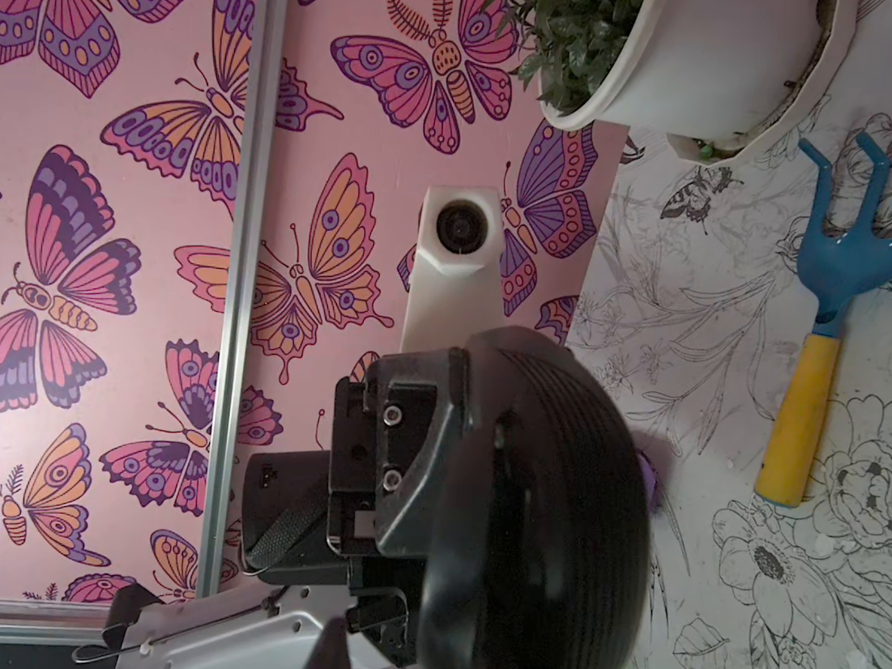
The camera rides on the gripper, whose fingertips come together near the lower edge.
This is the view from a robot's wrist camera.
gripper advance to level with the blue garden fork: 0.246 m.
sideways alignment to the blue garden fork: Right by 0.265 m.
